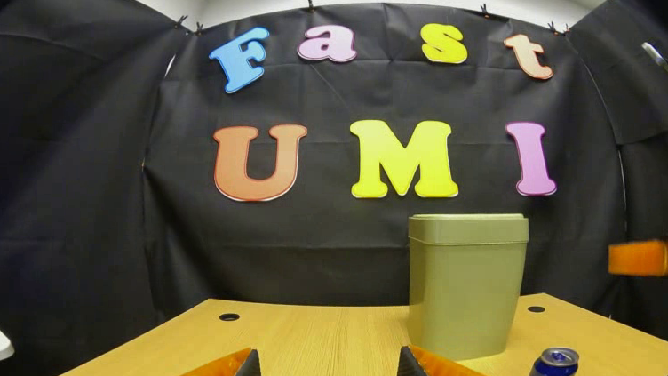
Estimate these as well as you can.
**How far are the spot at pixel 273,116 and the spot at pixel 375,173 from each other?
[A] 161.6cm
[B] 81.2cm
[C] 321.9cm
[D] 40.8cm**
[D]

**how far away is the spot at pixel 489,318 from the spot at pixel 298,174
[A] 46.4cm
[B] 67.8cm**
[B]

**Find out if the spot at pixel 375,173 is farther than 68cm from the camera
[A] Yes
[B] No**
[A]

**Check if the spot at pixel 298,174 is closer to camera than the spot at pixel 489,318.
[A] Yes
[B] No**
[B]

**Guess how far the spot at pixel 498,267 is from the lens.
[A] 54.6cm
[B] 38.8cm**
[B]

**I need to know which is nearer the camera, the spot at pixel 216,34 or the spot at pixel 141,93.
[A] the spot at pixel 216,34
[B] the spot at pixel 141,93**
[B]

